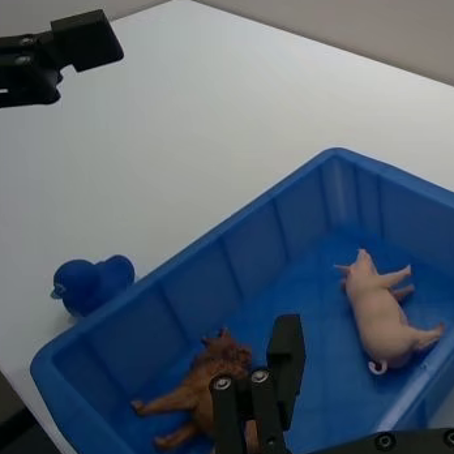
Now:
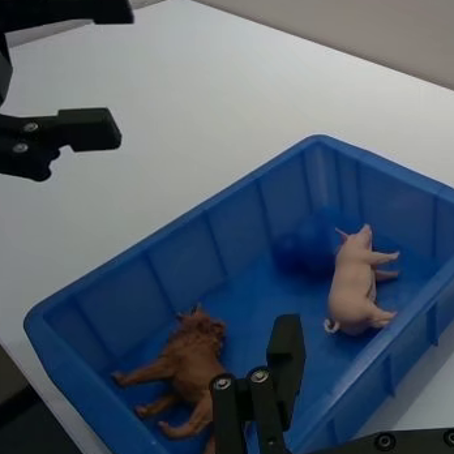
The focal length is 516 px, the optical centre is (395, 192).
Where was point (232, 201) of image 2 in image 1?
[248, 223]
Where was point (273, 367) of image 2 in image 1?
on the gripper
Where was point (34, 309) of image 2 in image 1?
[41, 352]
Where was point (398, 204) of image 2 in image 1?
[423, 221]
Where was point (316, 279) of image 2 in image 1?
[338, 302]
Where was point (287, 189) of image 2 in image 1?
[304, 207]
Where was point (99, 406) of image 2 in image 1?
out of view
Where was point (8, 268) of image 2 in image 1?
[13, 294]
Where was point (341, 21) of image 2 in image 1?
[350, 21]
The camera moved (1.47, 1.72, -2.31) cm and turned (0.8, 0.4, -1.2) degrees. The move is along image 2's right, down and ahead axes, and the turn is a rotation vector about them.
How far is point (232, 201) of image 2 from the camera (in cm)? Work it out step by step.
Same point in image 1: (248, 223)
Lens distortion: small
Corrected for the turn = (248, 223) rotated by (-0.8, -0.4, 1.2) degrees = (243, 227)
Shift in y = 227 - 201 = 26 px
Pixels from centre = 227 - 192 = 35 px
Depth = (focal length × move down - pixels from centre × move ahead) / shift = (516 × 1.72 - 35 × (-2.31)) / 26 = (887.52 - (-80.85)) / 26 = 968.37 / 26 = 37.2 cm
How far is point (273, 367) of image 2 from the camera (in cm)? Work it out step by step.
Same point in image 1: it moves with the camera, so can't triangulate
Depth ≈ 15.7 cm
